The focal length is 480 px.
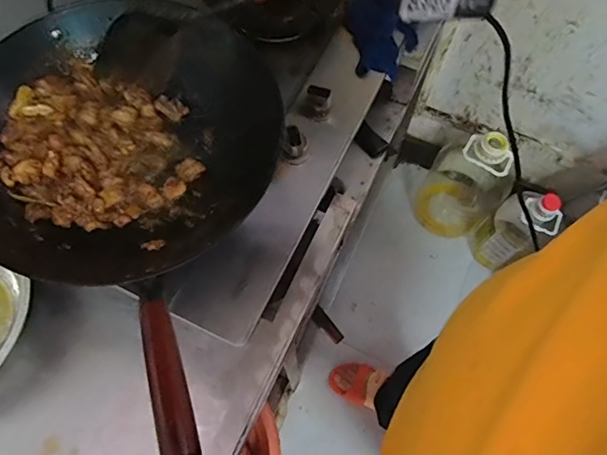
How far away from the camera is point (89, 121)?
670mm

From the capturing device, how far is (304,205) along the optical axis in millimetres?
817

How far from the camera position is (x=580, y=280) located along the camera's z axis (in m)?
0.241

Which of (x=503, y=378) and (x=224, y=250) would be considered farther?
(x=224, y=250)

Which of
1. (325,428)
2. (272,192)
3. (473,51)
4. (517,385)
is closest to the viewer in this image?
(517,385)

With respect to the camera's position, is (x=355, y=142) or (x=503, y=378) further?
(x=355, y=142)

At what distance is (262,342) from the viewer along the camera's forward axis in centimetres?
67.9

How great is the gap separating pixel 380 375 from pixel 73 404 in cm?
82.3

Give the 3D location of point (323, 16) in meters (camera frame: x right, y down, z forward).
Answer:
(0.036, -0.385, 0.878)

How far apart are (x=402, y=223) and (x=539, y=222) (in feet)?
1.367

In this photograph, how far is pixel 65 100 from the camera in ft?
2.195

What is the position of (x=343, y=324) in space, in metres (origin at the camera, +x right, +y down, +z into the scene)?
(0.116, 0.284, 1.411)

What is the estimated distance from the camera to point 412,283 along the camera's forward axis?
1.479m

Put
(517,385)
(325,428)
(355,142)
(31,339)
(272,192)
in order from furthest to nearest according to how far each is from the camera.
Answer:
(325,428), (355,142), (272,192), (31,339), (517,385)

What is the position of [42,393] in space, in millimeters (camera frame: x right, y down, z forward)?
(-349, 222, 646)

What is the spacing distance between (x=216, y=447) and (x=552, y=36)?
105.3 centimetres

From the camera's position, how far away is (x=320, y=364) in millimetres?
1360

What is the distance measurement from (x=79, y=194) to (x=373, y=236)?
1003 millimetres

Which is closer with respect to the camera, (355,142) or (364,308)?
(355,142)

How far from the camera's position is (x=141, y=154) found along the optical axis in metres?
0.703

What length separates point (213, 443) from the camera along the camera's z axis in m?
0.628

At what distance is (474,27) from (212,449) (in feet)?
3.342

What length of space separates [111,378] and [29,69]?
1.436ft
